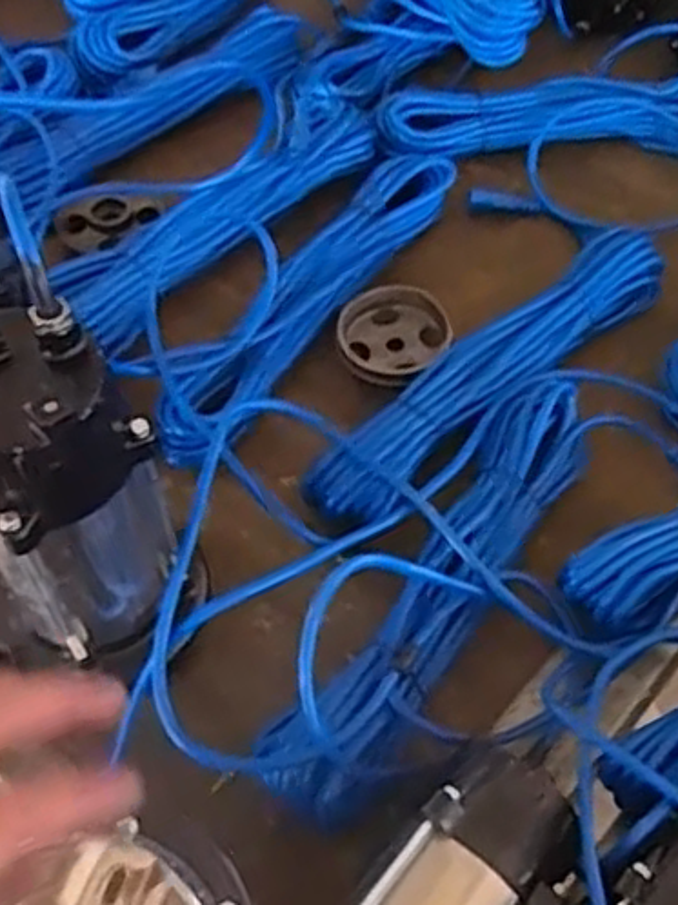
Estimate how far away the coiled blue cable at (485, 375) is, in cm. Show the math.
Opposite edges: (319, 511), (653, 242)
Actual size ≈ 31.9 cm
Size in pixels = sqrt((653 - 319)^2 + (511 - 242)^2) = 429 px
Focal length ≈ 1040 px
Depth = focal length * actual size / size in pixels = 1040 * 31.9 / 429 = 77.3 cm
